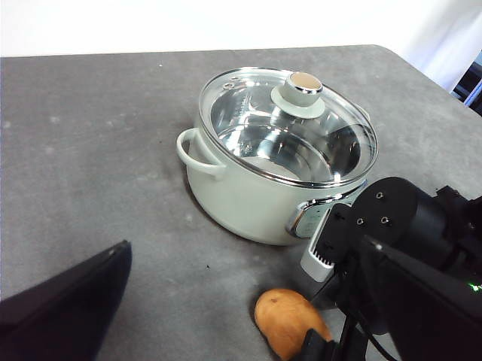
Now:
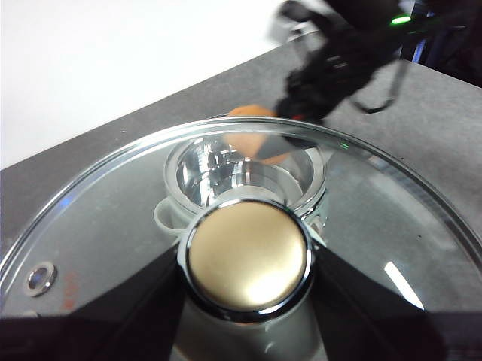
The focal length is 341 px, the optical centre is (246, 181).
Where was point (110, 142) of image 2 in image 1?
[143, 70]
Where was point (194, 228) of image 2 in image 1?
moved
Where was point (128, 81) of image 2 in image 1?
[183, 17]
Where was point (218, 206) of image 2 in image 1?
moved
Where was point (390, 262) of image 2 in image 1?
hidden
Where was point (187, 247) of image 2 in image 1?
moved
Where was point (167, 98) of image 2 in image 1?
[214, 51]
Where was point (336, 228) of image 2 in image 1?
hidden
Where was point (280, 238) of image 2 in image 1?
moved
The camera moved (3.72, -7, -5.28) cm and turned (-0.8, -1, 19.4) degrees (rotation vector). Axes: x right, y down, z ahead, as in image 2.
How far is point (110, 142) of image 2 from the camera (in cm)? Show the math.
Same point in image 1: (143, 70)
Lens distortion: small
With the camera's turn undone = (143, 70) rotated by (0.8, 1, -19.4) degrees = (117, 105)
Parallax in y = 105 - 142 = -37 px
Pixels from centre = 105 - 181 = -76 px
Depth = (focal length * move down - pixels from centre * move ahead) / parallax = (341 * (-7) - (-76) * (-5.28)) / (-37) = (-2387 - 401.28) / (-37) = -2788.28 / (-37) = 75.4 cm
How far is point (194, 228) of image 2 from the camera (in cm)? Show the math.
Same point in image 1: it moved, so can't triangulate
Depth by eye ~ 10.9 cm
